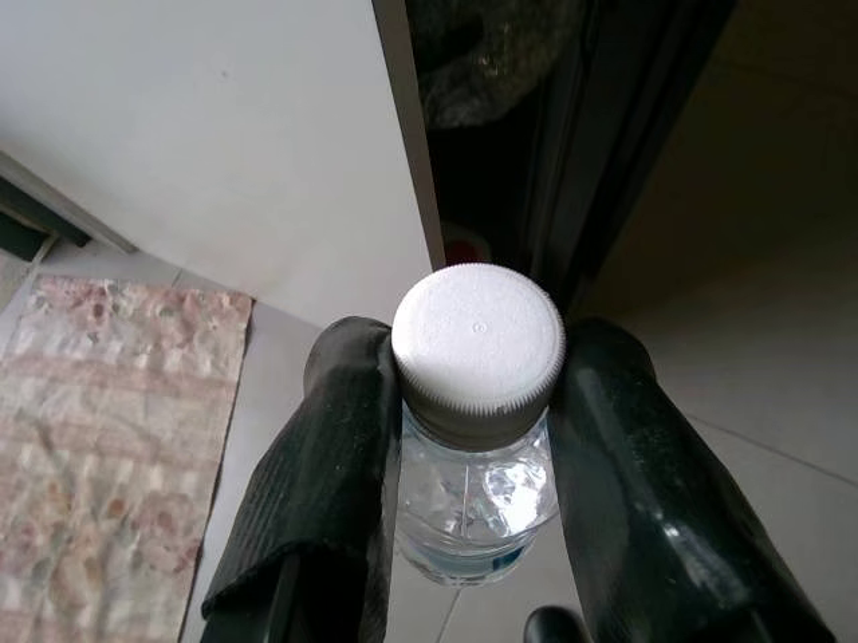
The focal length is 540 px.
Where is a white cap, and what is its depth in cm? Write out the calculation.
Location: (477, 331)
Edge pixels: (477, 264), (477, 449)
Apparent size = 449 - 264 = 185 px
Physical size ~ 3.1 cm
Distance from the camera = focal length * physical size / apparent size = 540 * 3.1 / 185 = 9.0 cm
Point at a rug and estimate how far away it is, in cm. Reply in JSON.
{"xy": [121, 371], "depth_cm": 84.8}
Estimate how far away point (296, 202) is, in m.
0.369
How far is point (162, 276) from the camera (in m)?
0.896
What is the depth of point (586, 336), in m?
0.082
